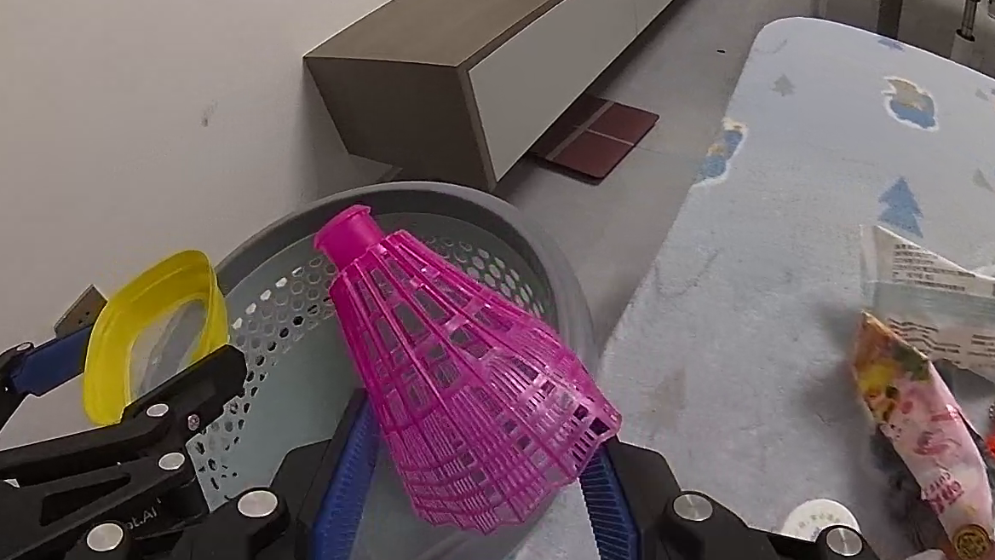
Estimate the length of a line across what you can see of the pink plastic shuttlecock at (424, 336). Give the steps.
True size ≈ 7.5 cm
Endpoints: (337, 216), (543, 500)
Size in pixels = √((543 - 337)² + (500 - 216)²) = 351 px
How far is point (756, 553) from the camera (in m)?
0.063
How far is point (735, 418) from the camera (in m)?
0.205
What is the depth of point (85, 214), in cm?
55.5
